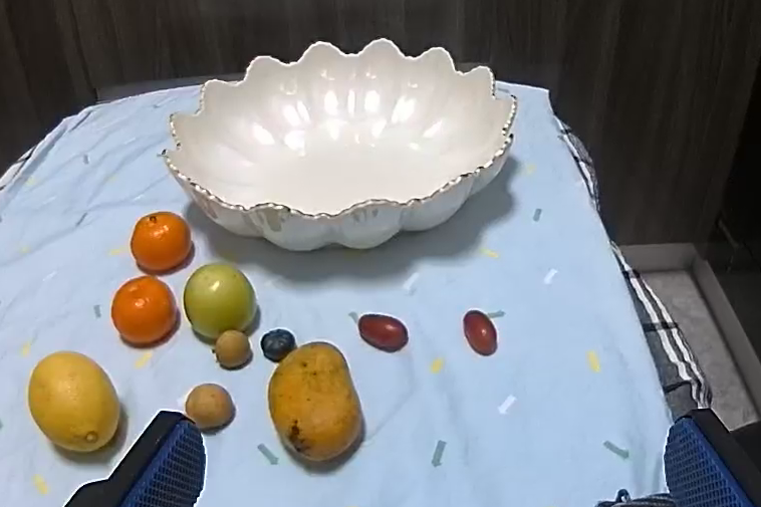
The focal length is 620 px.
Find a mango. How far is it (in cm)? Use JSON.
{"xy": [315, 400], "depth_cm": 31.2}
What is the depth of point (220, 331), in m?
0.377
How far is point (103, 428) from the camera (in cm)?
29.7
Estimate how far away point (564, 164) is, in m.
0.535
